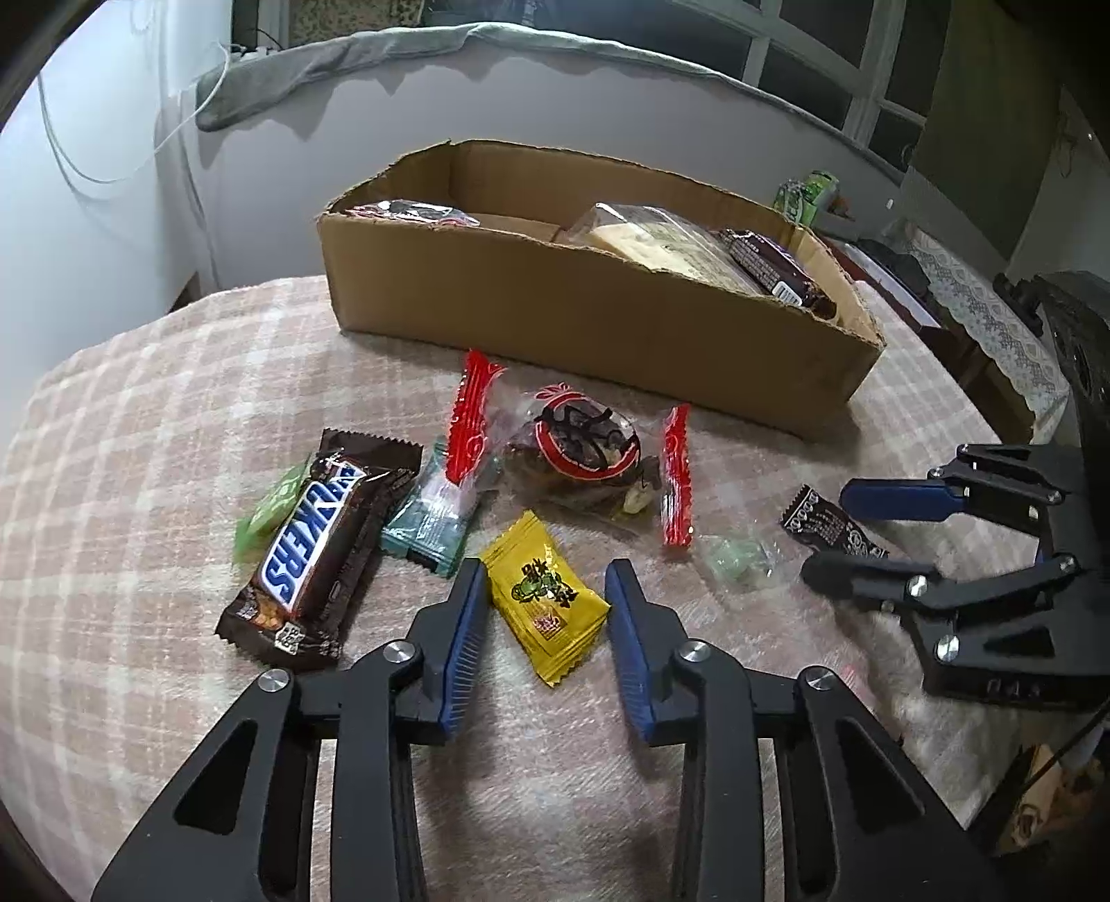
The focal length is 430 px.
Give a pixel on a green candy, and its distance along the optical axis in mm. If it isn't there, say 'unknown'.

<267, 510>, 112 millimetres

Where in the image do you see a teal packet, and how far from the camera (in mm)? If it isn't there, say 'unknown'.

<430, 517>, 132 millimetres

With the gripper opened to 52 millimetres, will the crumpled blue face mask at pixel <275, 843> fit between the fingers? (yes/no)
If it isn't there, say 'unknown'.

unknown

